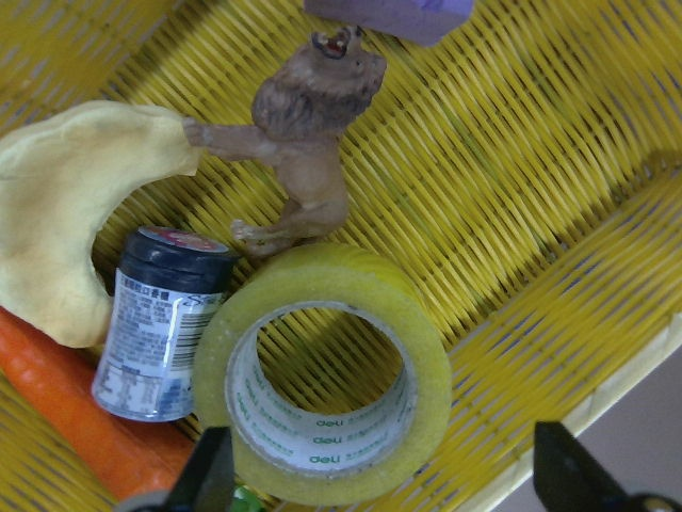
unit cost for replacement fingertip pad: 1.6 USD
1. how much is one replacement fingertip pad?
1.6 USD
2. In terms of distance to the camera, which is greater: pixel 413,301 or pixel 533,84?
Pixel 533,84.
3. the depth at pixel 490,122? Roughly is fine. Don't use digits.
Ten inches.
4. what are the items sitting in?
They're in a yellow woven basket.
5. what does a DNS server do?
It translates domain names into IP addresses.
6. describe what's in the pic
A roll of clear yellowish tape, a toy lion, a small dark-lidded bottle, a pale curved object and an orange carrot-like object lie in a yellow woven basket, with dark gripper tips at the bottom edge.
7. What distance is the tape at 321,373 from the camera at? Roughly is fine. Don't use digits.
Ten inches.
